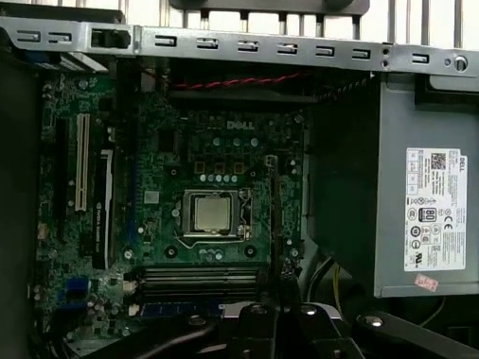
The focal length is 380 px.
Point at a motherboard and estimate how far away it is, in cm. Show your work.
Position in the image: (170, 205)
Opposite edges: (39, 206), (300, 219)
Apparent span = sqrt((300 - 39)^2 + (219 - 206)^2) = 261 px
Real span ≈ 24.1 cm
Depth = focal length * real span / apparent span = 380 * 24.1 / 261 = 35.1 cm
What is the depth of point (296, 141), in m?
0.370
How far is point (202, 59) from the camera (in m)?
0.203
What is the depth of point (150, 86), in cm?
32.5
